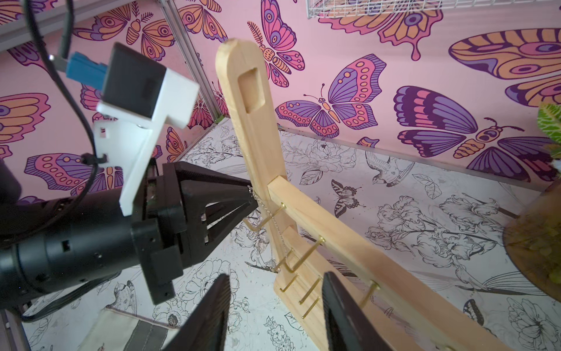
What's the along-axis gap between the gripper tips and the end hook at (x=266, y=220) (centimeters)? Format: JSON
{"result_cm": 8.8}

